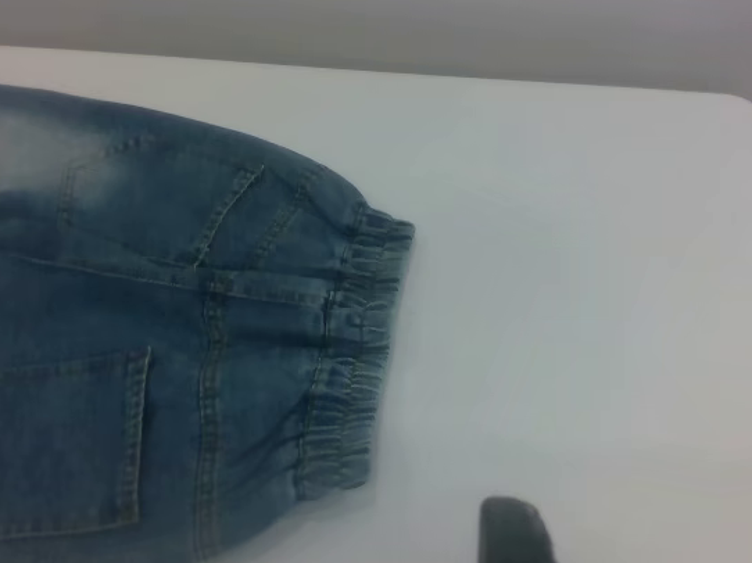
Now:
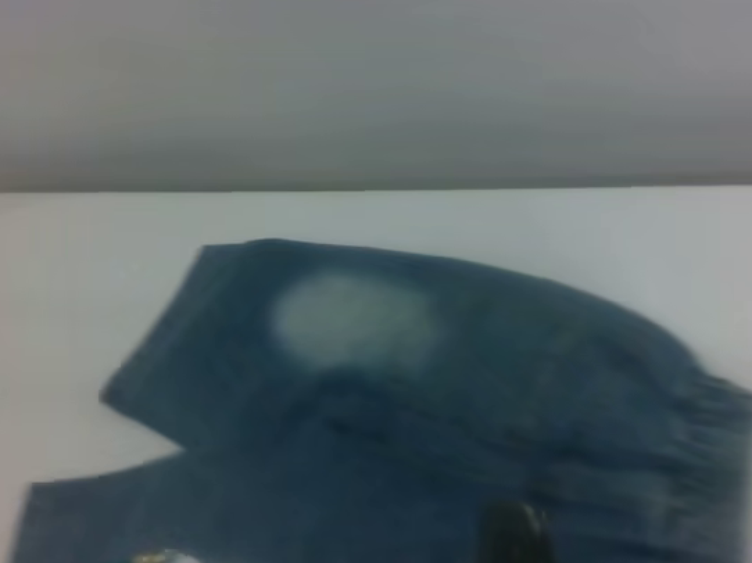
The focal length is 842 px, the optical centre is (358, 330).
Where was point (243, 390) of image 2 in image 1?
out of view
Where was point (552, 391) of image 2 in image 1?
[227, 218]
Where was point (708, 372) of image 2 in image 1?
[371, 205]
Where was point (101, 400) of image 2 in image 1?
out of view
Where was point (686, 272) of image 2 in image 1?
[355, 134]
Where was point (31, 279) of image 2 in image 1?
out of view
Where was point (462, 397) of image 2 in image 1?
[136, 222]
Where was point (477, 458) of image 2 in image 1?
[147, 270]
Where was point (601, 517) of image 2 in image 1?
[264, 312]
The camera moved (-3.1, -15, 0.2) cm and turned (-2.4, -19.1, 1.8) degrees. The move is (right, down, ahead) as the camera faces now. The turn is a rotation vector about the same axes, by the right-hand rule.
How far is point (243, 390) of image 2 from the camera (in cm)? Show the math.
Same point in image 1: out of view, so can't triangulate
Depth by eye: about 68.5 cm
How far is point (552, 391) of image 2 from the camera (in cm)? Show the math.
Same point in image 1: (227, 218)
Lens distortion: small
With the camera's turn undone = (227, 218) rotated by (2.4, 19.1, -1.8) degrees = (506, 181)
Disparity in y = 181 - 391 = -210 px
Pixels from centre = 181 - 330 = -149 px
Depth = (focal length * move down - pixels from centre * move ahead) / disparity = (842 * (-15) - (-149) * 0.2) / (-210) = (-12630 - (-29.8)) / (-210) = -12600.2 / (-210) = 60.0 cm
